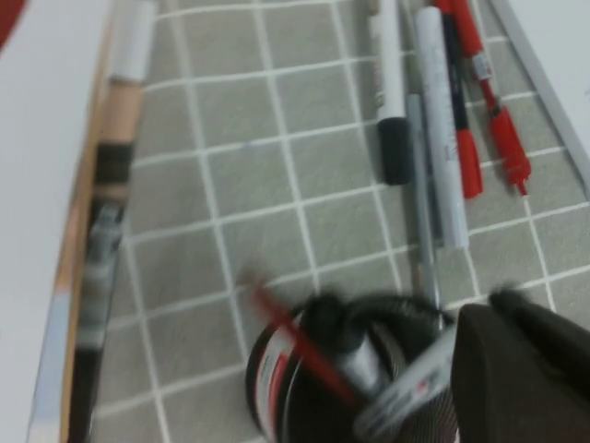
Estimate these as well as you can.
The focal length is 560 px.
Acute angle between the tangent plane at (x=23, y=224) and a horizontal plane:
3°
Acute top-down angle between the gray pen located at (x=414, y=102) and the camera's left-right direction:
85°
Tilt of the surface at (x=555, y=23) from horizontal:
2°
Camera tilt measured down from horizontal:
74°
